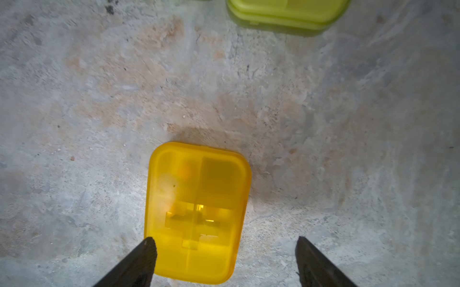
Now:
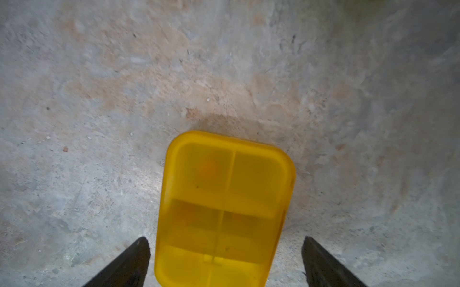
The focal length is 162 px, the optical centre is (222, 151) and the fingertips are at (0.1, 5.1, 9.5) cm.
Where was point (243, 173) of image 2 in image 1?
[209, 174]
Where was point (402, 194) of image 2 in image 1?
[347, 189]
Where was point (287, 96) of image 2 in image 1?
[246, 112]
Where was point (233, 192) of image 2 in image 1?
[203, 189]
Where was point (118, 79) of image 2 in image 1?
[113, 102]
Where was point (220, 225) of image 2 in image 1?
[194, 216]
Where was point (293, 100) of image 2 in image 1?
[251, 114]
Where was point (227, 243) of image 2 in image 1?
[201, 230]
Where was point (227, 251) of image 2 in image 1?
[201, 236]
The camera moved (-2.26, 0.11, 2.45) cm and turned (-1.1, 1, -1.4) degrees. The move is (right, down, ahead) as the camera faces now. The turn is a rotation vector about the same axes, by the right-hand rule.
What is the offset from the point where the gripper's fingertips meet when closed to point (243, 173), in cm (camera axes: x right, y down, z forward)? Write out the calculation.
Same point in image 1: (209, 174)
Lens distortion: small
Without the rotation = (209, 174) rotated by (1.1, -1, 1.4) degrees = (206, 171)
Shift in x = 206 - 243 = -37 px
Pixels from centre = 206 - 222 = -16 px
Depth = (focal length * move right - pixels from centre * move ahead) / shift = (162 * (-2.26) - (-16) * 2.45) / (-37) = (-366.12 - (-39.2)) / (-37) = -326.92 / (-37) = 8.8 cm
Right of the camera = (x - centre x) * depth / focal length = (243 - 222) * 8.8 / 162 = 1.1 cm
Down from the camera = (y - centre y) * depth / focal length = (173 - 151) * 8.8 / 162 = 1.2 cm
From the fingertips = (right, down, depth) - fingertips = (1.1, 1.2, 8.8) - (0.1, 5.1, 9.5) = (1.0, -3.9, -0.7) cm
Would closing now pinch that exact spot? no
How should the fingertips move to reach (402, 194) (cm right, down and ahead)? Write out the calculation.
Same point in image 1: (347, 189)
Lens distortion: small
Without the rotation = (347, 189) rotated by (1.1, -1, 1.4) degrees = (341, 188)
Shift in x = 341 - 402 = -61 px
Pixels from centre = 341 - 222 = 119 px
Depth = (focal length * move right - pixels from centre * move ahead) / shift = (162 * (-2.26) - 119 * 2.45) / (-61) = (-366.12 - 291.55) / (-61) = -657.67 / (-61) = 10.8 cm
Right of the camera: about 12.0 cm
Down from the camera: about 2.6 cm
From the fingertips = (right, down, depth) - fingertips = (12.0, 2.6, 10.8) - (0.1, 5.1, 9.5) = (11.9, -2.5, 1.3) cm
Would closing now pinch that exact spot? no
